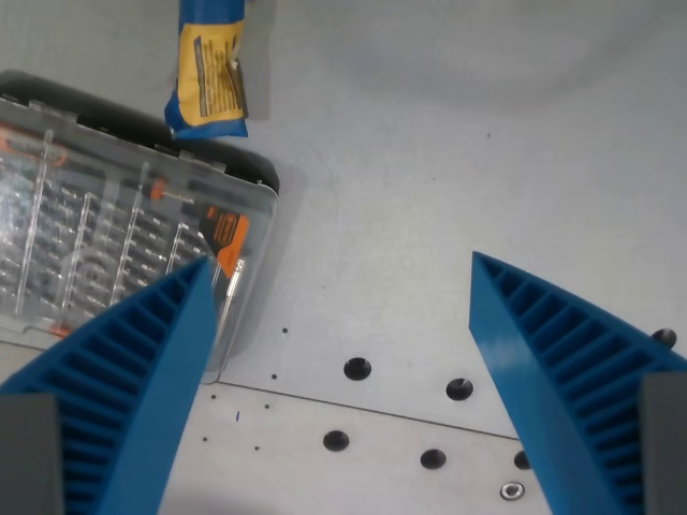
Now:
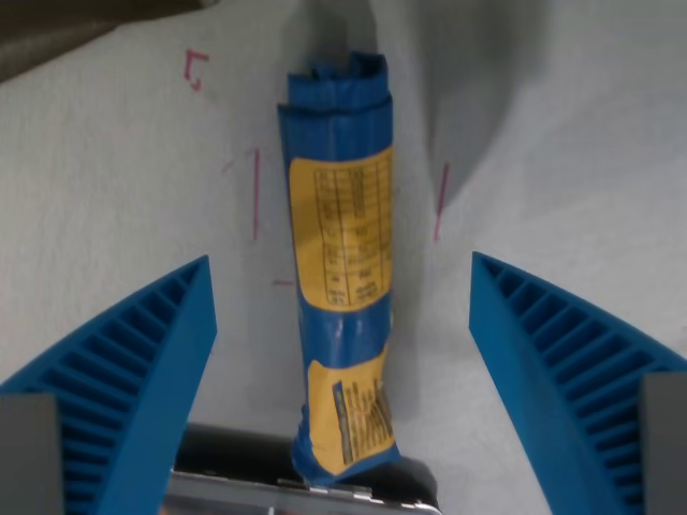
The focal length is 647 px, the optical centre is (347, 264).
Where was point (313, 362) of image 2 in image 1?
[185, 25]
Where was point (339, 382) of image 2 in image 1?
[199, 37]
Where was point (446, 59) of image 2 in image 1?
out of view
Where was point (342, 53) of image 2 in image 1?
out of view
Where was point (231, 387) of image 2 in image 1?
[127, 68]
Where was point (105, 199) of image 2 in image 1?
out of view
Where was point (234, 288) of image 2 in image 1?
out of view
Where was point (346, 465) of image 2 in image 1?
[202, 117]
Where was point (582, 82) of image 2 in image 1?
out of view
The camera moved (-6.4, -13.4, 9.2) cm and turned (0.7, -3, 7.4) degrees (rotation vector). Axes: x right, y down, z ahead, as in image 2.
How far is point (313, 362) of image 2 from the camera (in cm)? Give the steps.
In image 1: (185, 25)
Lens distortion: small
With the camera's turn undone = (185, 25) rotated by (-0.7, 3, -7.4) degrees = (193, 57)
Shift in y = 57 - 362 = -305 px
Pixels from centre = 57 - 264 = -207 px
Depth = (focal length · move down - pixels from centre · move ahead) / shift = (647 · (-13.4) - (-207) · 9.2) / (-305) = (-8669.8 - (-1904.4)) / (-305) = -6765.4 / (-305) = 22.2 cm
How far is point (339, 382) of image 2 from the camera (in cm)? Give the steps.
In image 1: (199, 37)
Lens distortion: small
With the camera's turn undone = (199, 37) rotated by (-0.7, 3, -7.4) degrees = (208, 67)
Shift in y = 67 - 382 = -315 px
Pixels from centre = 67 - 264 = -197 px
Depth = (focal length · move down - pixels from centre · move ahead) / shift = (647 · (-13.4) - (-197) · 9.2) / (-315) = (-8669.8 - (-1812.4)) / (-315) = -6857.4 / (-315) = 21.8 cm
